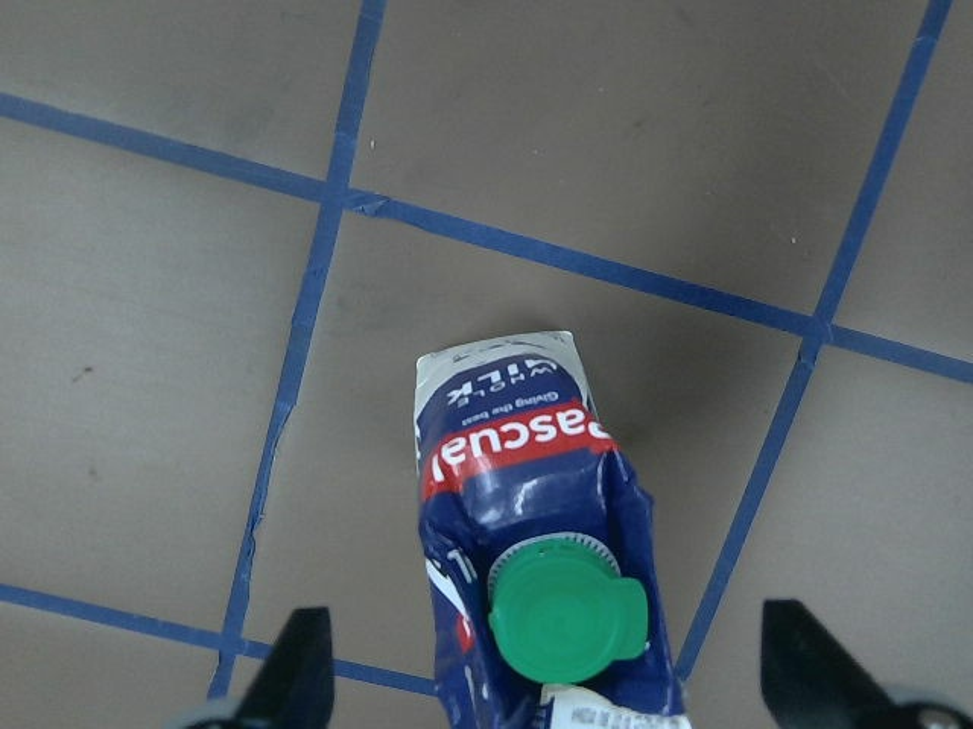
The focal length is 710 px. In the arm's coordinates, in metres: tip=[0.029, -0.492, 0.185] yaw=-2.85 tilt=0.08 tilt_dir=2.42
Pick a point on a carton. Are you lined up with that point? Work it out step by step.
Carton: at (517, 454)
Spot straight below the gripper: (541, 620)
Gap right in the image ≈ -0.003 m
Gap up in the image ≈ 0.034 m
Image right, in the arm's axes = (cos(yaw), sin(yaw)) = (cos(-2.85), sin(-2.85)) = (-0.958, -0.287)
Image up, in the arm's axes = (-sin(yaw), cos(yaw)) = (0.287, -0.958)
Move = gap right × image right + gap up × image up = -0.003 × (-0.958, -0.287) + 0.034 × (0.287, -0.958) = (0.013, -0.032) m
Target = tip + move = (0.029, -0.492) + (0.013, -0.032) = (0.042, -0.524) m
Distance to move = √(0.013² + (-0.032)²) = 0.035 m
Lined up (within 0.02 m)? 0.035 ≥ 0.02, so no
